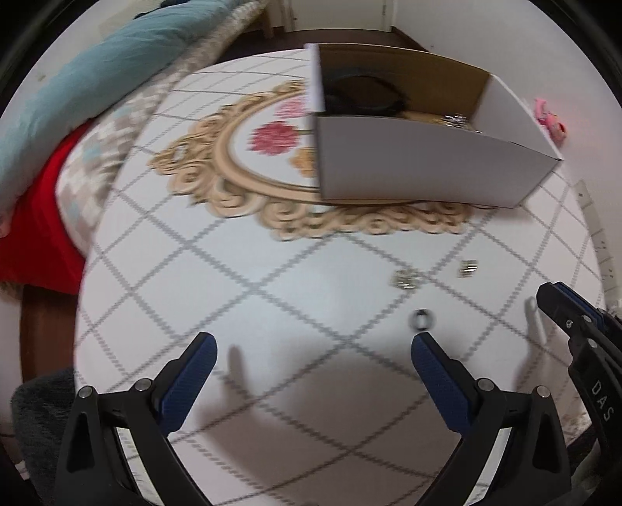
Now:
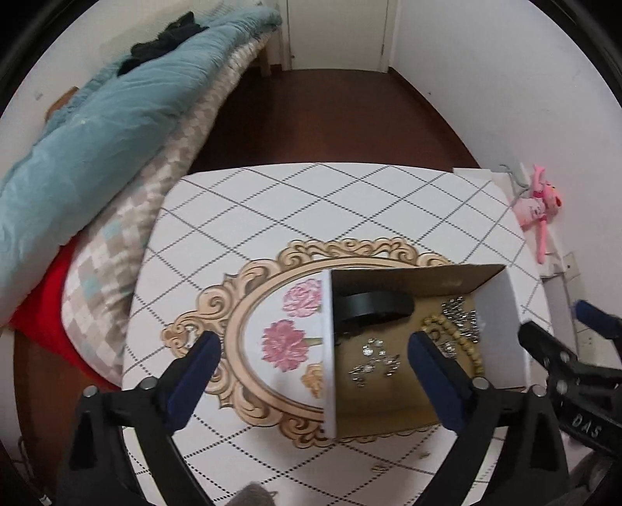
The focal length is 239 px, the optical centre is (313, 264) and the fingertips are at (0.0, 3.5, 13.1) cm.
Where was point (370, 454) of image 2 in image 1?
[386, 255]
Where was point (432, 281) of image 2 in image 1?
[423, 78]
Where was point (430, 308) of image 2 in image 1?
[429, 119]
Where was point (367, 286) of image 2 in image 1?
[355, 68]
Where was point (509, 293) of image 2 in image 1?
[509, 98]
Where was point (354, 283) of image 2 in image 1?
[344, 66]
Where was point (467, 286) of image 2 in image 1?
[461, 105]
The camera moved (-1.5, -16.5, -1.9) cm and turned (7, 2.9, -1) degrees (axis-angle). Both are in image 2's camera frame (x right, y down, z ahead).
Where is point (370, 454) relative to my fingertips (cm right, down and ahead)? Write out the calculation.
Match in image 1: (386, 255)
Lens distortion: too large to triangulate
Depth ≈ 16.7 cm
Right of the camera ≈ 5.4 cm
Down from the camera ≈ 17.8 cm
From the fingertips = (right, down, depth) − fingertips = (5.4, 17.8, 16.7) − (0.0, 3.5, 13.1) = (5.4, 14.3, 3.6) cm
Would closing now pinch that exact spot? no
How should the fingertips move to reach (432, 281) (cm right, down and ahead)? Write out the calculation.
Match in image 1: (423, 78)
Lens distortion: too large to triangulate
Depth ≈ 19.6 cm
Right of the camera ≈ 10.8 cm
Down from the camera ≈ 1.6 cm
From the fingertips = (right, down, depth) − fingertips = (10.8, 1.6, 19.6) − (0.0, 3.5, 13.1) = (10.8, -1.9, 6.5) cm
Would closing now pinch that exact spot? no
